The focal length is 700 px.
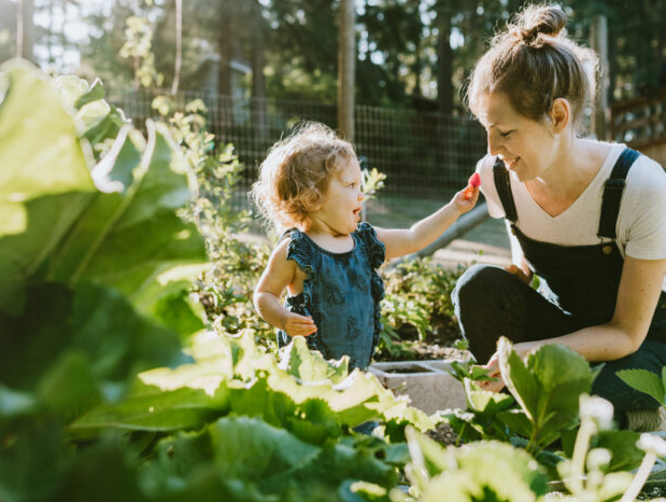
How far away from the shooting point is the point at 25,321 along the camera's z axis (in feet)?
1.51

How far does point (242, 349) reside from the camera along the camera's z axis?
0.80m

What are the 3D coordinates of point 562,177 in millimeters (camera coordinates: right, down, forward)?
(732, -236, 2238)

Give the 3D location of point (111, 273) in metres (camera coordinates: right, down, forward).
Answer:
(-0.16, 0.02, 0.50)

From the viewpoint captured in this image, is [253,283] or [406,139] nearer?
[253,283]

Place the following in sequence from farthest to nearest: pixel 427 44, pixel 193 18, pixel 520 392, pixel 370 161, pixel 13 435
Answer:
pixel 427 44 > pixel 193 18 > pixel 370 161 > pixel 520 392 > pixel 13 435

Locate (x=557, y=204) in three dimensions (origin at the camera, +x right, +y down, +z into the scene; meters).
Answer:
(0.73, -0.15, 2.27)

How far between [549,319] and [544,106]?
0.73 metres

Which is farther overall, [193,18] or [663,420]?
[193,18]

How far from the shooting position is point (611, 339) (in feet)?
6.08

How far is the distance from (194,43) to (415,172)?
1225cm

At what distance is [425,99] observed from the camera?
69.6 ft

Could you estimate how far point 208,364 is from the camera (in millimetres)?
588

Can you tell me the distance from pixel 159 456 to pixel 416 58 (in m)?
22.3

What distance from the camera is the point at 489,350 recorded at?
234cm

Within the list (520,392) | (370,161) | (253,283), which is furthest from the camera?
(370,161)

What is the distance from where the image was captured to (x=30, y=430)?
40 centimetres

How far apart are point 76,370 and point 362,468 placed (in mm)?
273

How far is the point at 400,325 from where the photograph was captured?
414 centimetres

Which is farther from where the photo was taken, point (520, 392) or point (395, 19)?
point (395, 19)

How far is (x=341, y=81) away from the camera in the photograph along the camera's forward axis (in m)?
5.23

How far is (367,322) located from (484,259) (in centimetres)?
290

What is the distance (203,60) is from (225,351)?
20.0m
